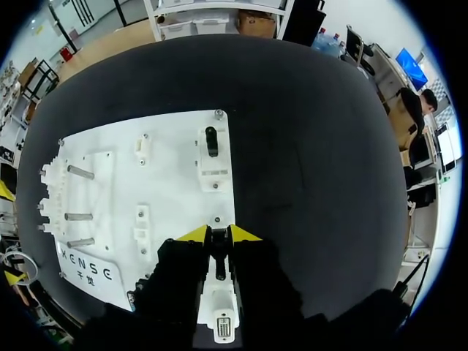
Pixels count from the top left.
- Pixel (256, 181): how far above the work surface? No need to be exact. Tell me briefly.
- Its height is 0 millimetres.
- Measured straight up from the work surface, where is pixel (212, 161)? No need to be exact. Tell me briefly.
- Its height is 25 millimetres.
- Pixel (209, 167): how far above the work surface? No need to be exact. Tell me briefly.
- Its height is 24 millimetres.
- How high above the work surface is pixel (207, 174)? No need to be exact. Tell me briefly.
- It's 24 millimetres up.
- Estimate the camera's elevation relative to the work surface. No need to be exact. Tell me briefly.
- The camera is at 152 millimetres.
